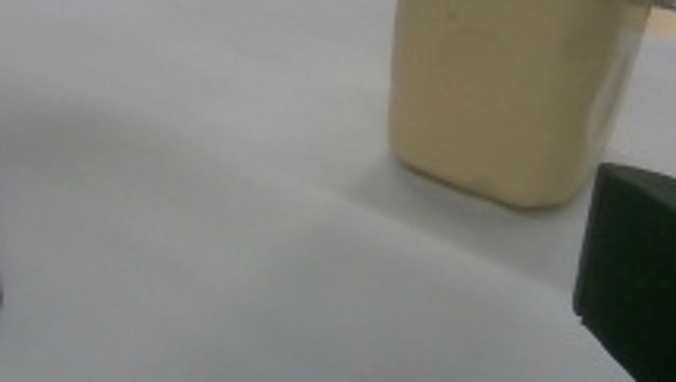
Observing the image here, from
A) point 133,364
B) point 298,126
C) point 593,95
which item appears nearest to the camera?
point 133,364

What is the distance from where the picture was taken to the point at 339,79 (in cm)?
39.0

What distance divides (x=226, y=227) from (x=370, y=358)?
0.282 ft

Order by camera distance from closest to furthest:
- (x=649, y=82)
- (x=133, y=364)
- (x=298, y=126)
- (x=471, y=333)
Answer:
(x=133, y=364) < (x=471, y=333) < (x=298, y=126) < (x=649, y=82)

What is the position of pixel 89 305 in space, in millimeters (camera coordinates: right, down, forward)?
(-94, 44, 249)

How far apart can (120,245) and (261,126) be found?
0.349 feet

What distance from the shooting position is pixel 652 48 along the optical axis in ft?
1.42

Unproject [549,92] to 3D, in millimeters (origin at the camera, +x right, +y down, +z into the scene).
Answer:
(76, -37, 266)

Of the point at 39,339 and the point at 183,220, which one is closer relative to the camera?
the point at 39,339

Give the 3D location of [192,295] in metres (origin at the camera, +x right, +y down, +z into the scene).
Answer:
(-0.056, 0.040, 0.256)

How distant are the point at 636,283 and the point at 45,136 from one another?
1.018 feet

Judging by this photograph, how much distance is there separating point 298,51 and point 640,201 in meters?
0.34

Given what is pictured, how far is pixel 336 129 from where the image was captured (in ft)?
1.14

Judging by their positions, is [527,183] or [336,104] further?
[336,104]

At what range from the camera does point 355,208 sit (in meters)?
0.30

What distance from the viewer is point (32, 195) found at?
297 mm

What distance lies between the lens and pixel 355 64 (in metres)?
0.41

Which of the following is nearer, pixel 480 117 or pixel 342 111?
pixel 480 117

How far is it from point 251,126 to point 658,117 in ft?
0.67

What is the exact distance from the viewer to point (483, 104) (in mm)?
277

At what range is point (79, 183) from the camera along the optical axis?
0.31 meters

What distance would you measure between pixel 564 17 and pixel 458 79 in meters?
0.05

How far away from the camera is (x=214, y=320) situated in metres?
0.25
